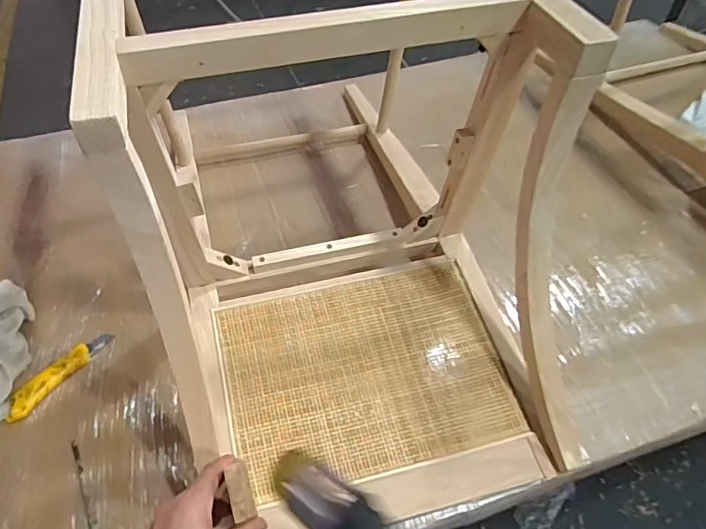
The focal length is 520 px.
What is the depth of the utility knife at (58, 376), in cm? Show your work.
Edges: (4, 421), (107, 333)
True size across the line of sight ≈ 20.3 cm
Size in the image = √((107 - 4)² + (421 - 333)²) = 135 px
Distance = focal length · true size / size in the image = 520 · 20.3 / 135 = 78.2 cm
